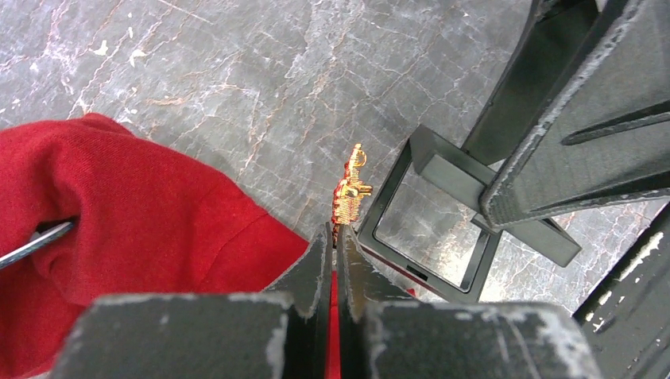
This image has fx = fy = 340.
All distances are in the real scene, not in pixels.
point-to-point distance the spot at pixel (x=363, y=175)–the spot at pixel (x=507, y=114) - 93 millimetres.
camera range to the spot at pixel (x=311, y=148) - 231 millimetres.
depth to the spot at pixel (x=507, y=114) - 174 millimetres.
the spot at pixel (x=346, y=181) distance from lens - 149 millimetres.
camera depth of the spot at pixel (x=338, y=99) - 237 millimetres.
